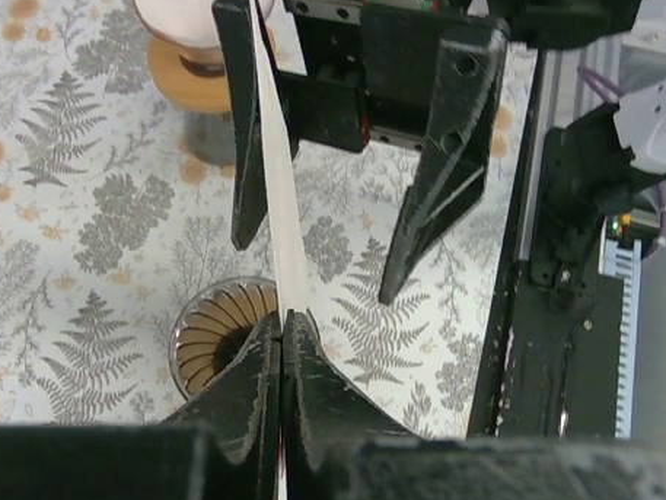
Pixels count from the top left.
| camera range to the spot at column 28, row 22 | 27 inches |
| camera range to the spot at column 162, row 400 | 21 inches |
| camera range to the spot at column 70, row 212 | 24 inches |
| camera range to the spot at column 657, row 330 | 24 inches |
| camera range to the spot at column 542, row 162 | 27 inches |
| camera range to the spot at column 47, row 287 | 23 inches |
